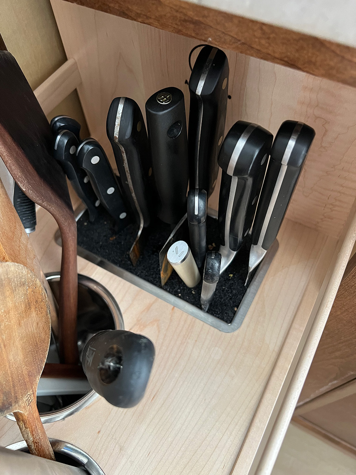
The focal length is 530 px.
required jaw opening for the stainless steel tray base (metres): 0.11
the black bristle insert width across (metres): 0.09
range the black bristle insert at (150, 261) to the stainless steel tray base at (178, 300) (metres): 0.05
shallower of the chef's knife at (132, 163) and the black bristle insert: chef's knife
